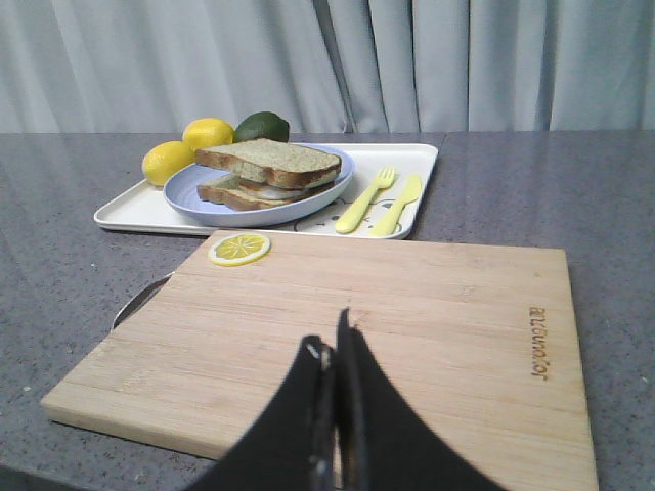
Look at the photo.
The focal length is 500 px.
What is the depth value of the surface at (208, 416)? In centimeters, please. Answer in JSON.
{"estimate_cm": 30.6}
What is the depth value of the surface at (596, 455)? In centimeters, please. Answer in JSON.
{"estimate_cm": 27.1}
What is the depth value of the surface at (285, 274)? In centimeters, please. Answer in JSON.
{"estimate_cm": 43.3}
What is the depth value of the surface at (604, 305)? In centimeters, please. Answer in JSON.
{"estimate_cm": 37.9}
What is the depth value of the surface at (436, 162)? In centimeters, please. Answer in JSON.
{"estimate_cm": 67.0}
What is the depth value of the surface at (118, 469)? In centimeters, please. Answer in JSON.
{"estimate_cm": 30.0}
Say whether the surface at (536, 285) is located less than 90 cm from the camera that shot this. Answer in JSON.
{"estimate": true}
